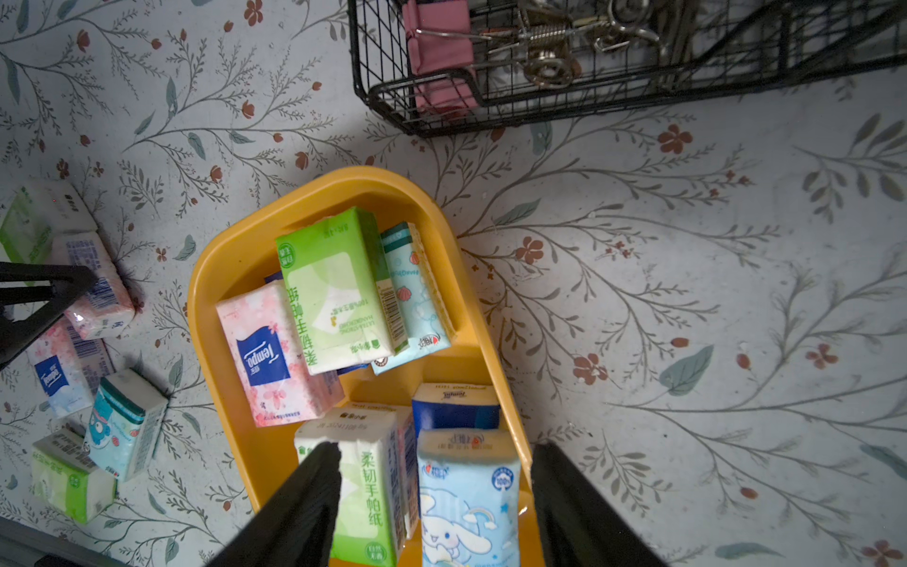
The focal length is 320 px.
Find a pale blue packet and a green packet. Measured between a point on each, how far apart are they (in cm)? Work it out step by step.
Pale blue packet: at (426, 322), depth ≈ 18.9 cm
Green packet: at (345, 305), depth ≈ 16.5 cm
Difference in the image plane ≈ 4.3 cm
Depth difference = 18.9 − 16.5 = 2.4 cm
Total distance = √(difference in the image plane² + depth difference²) = √(4.3² + 2.4²) = 4.9 cm
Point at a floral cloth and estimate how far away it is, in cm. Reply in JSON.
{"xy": [685, 254], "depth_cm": 17.8}
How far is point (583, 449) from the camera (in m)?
0.20
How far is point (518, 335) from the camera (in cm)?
20.7
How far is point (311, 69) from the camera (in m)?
0.22
